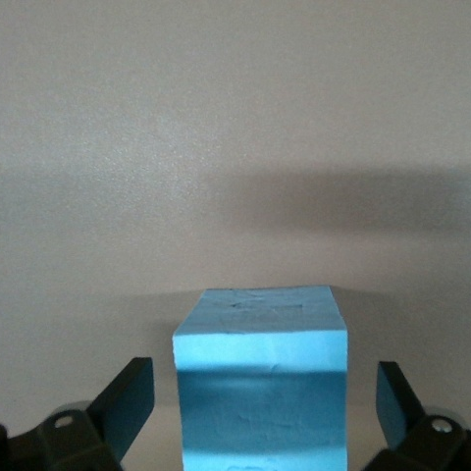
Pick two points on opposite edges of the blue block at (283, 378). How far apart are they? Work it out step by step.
True size: about 5.8 cm
Edge pixels: (178, 378), (345, 378)
Apparent size = 345 - 178 = 167 px
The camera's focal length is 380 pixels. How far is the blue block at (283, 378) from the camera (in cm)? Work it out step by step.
Distance = focal length * true size / apparent size = 380 * 5.8 / 167 = 13.2 cm
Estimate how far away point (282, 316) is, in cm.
14.6
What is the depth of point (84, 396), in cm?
19.5
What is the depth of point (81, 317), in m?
0.189
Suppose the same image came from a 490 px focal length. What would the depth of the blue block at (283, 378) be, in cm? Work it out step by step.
Distance = focal length * true size / apparent size = 490 * 5.8 / 167 = 17.0 cm
